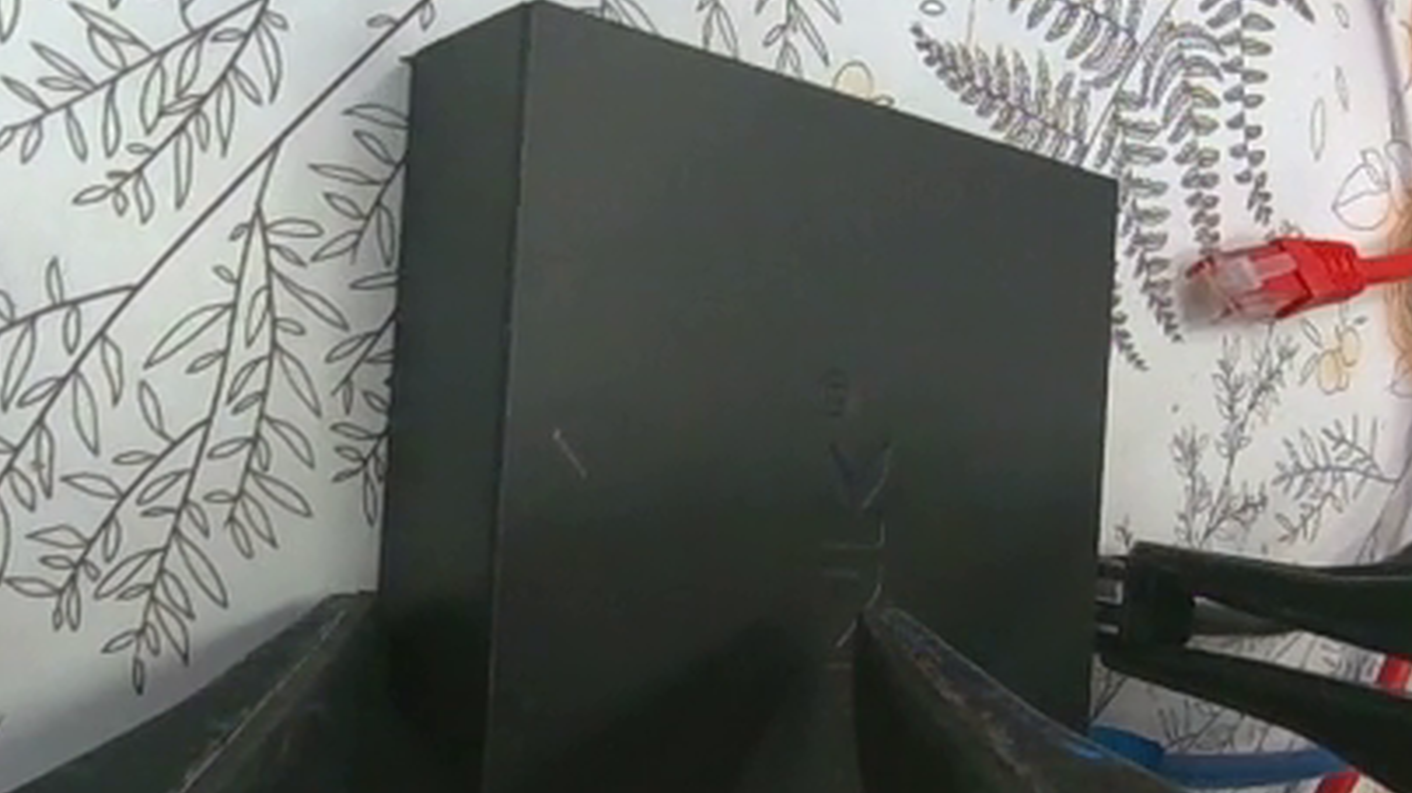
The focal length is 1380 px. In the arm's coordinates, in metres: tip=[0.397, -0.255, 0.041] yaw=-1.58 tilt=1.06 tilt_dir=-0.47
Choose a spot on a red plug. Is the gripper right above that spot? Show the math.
Red plug: pixel (1294, 274)
Going straight down, the gripper lands at: (620, 635)
Error right in the image ≈ 0.159 m
Error up in the image ≈ 0.056 m
Image right, in the arm's axes = (cos(yaw), sin(yaw)) = (cos(-1.58), sin(-1.58)) = (-0.009, -1.000)
Image up, in the arm's axes = (-sin(yaw), cos(yaw)) = (1.000, -0.009)
Move = error right × image right + error up × image up = 0.159 × (-0.009, -1.000) + 0.056 × (1.000, -0.009) = (0.055, -0.160) m
Target = tip + move = (0.397, -0.255) + (0.055, -0.160) = (0.452, -0.415) m
Length of the move = √(0.055² + (-0.160)²) = 0.169 m
Lined up (within 0.02 m)? 0.169 ≥ 0.02, so no
